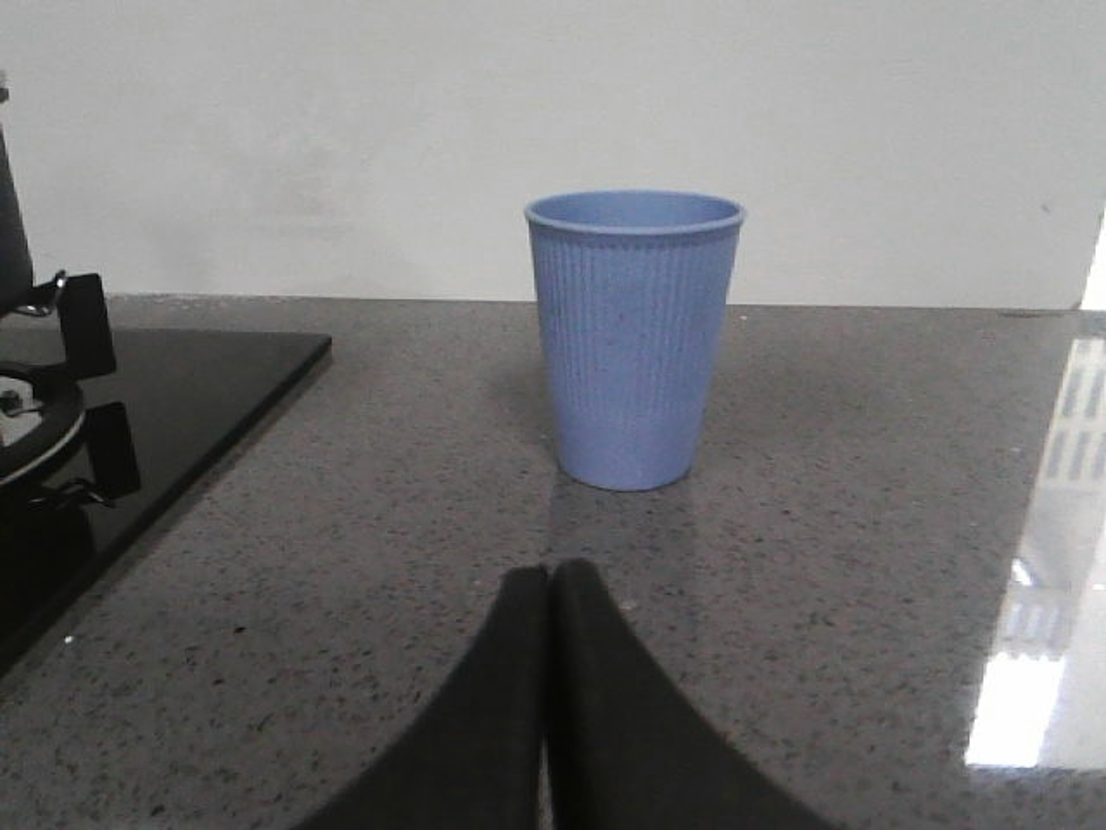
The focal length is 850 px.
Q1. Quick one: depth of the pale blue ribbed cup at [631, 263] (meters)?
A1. Approx. 0.281 m

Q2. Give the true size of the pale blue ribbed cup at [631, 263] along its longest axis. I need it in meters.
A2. Approx. 0.123 m

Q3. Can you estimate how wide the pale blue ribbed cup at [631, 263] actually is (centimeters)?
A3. Approx. 6.5 cm

